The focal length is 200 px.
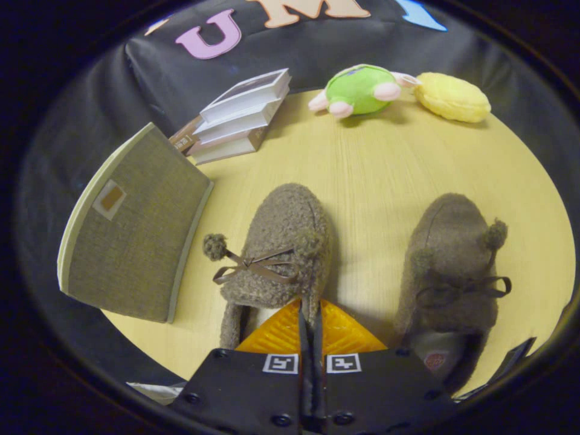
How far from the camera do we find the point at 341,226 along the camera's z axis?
0.21 meters

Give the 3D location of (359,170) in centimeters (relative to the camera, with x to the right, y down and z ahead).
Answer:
(9.2, -7.3, 24.8)

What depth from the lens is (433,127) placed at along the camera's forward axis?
24.6 centimetres

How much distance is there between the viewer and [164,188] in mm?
237

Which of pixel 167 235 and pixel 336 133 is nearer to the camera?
pixel 167 235

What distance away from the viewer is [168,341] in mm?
202

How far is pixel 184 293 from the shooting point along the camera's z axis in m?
0.23

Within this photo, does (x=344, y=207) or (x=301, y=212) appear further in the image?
(x=344, y=207)

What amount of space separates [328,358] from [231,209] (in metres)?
0.27

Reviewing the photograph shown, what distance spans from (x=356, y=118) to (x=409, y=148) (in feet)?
0.45

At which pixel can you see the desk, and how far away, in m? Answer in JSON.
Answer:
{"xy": [369, 162], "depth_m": 0.250}

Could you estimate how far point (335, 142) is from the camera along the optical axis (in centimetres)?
29.7

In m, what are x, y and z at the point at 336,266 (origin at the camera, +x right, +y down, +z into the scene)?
(0.047, 0.057, 0.192)

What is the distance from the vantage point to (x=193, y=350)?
0.600 feet

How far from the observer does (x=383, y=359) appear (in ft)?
0.17

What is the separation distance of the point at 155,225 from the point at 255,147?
233mm

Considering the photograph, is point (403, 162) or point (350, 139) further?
point (350, 139)

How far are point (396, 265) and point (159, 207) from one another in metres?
0.30
